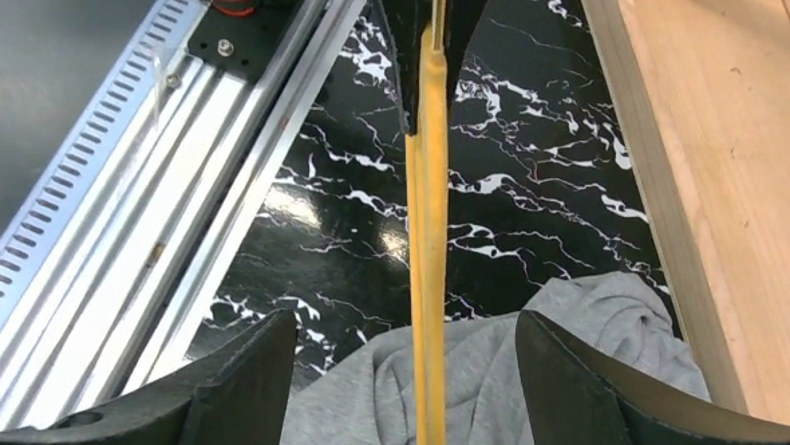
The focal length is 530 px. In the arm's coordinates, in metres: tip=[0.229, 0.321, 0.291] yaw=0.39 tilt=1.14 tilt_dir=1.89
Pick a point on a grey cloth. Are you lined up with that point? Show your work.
Grey cloth: pixel (354, 416)
Spot straight below the gripper: (358, 369)
Error right in the image ≈ -0.002 m
Error up in the image ≈ -0.035 m
Image right, in the arm's axes = (cos(yaw), sin(yaw)) = (cos(0.39), sin(0.39)) = (0.925, 0.380)
Image up, in the arm's axes = (-sin(yaw), cos(yaw)) = (-0.380, 0.925)
Move = error right × image right + error up × image up = -0.002 × (0.925, 0.380) + (-0.035) × (-0.380, 0.925) = (0.011, -0.033) m
Target = tip + move = (0.229, 0.321) + (0.011, -0.033) = (0.240, 0.288) m
Length of the move = √(0.011² + (-0.033)²) = 0.035 m
Lined up (within 0.02 m)? 0.035 ≥ 0.02, so no
